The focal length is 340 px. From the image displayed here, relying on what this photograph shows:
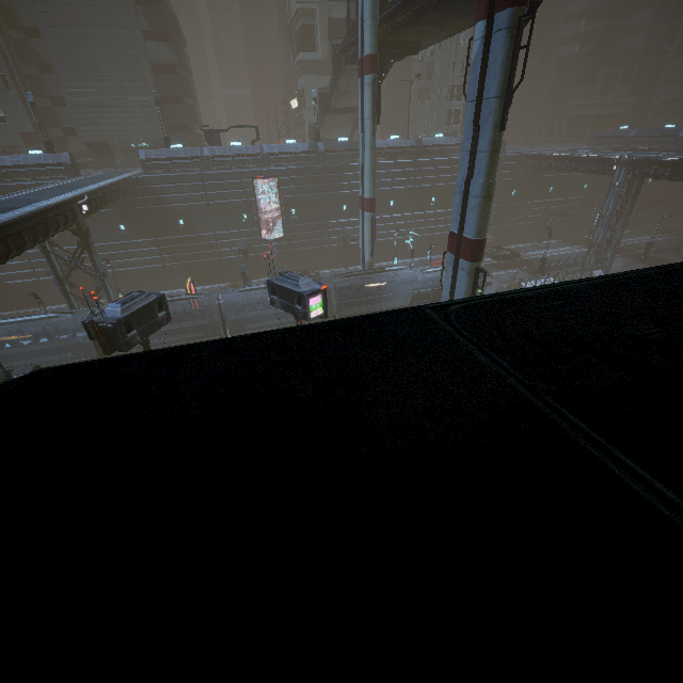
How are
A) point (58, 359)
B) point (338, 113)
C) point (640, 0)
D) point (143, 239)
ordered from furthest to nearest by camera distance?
point (640, 0), point (338, 113), point (143, 239), point (58, 359)

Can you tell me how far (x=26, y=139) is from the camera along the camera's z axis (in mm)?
39688

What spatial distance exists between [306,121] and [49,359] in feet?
156

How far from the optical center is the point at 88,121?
38594 millimetres

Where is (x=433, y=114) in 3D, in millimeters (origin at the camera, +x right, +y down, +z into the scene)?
(14749, -36233, 54562)

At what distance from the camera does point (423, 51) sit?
54.6 metres

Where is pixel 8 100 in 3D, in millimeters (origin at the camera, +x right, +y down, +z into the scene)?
(-36224, -26140, 37094)

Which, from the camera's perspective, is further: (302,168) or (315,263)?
(315,263)

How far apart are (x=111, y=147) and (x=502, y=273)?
48.9m

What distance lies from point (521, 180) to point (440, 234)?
12.7 metres

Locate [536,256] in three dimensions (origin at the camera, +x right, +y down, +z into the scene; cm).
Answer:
(2586, -1127, 4534)

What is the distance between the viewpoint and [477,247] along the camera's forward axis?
15984 millimetres

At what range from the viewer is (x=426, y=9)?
18656 mm

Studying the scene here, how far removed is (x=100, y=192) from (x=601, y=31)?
7577cm

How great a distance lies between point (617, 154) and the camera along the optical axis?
33.8m

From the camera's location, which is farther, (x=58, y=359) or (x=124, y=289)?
(x=124, y=289)

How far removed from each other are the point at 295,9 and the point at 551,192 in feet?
142

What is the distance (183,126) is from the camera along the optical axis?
44.0 meters

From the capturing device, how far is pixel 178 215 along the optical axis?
1421 inches

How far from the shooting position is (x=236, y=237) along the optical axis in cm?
3859

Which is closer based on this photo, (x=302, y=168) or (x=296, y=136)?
(x=302, y=168)

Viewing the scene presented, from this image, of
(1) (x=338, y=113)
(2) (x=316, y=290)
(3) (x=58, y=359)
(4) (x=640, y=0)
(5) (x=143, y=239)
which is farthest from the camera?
(4) (x=640, y=0)

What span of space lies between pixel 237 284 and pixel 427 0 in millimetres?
30088
